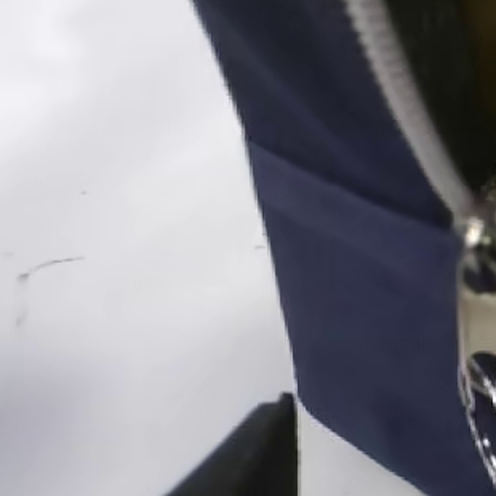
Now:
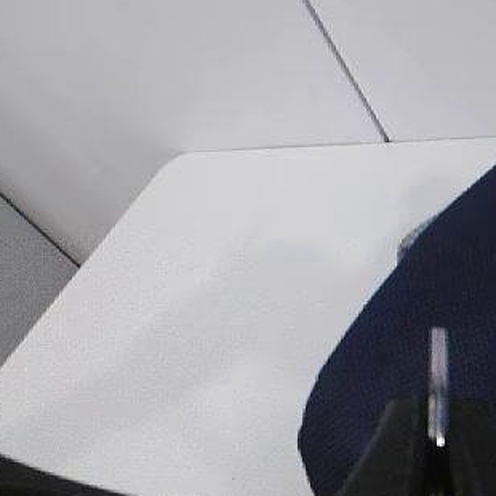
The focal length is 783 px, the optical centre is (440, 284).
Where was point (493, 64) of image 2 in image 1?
out of view
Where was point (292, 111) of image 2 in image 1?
out of view
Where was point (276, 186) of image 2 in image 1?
out of view
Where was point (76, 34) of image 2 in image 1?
out of view
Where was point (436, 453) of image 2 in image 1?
on the gripper
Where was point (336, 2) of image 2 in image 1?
out of view
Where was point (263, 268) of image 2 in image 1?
out of view
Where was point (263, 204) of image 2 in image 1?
out of view
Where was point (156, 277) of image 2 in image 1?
out of view
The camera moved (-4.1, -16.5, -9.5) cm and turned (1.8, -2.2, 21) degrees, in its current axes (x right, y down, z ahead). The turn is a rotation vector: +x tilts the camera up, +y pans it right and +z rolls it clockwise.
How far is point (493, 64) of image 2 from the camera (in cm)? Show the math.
In image 1: out of view, so can't triangulate
Depth ~ 58.8 cm
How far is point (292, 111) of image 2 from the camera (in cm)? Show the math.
In image 1: out of view, so can't triangulate
Depth ~ 72.7 cm
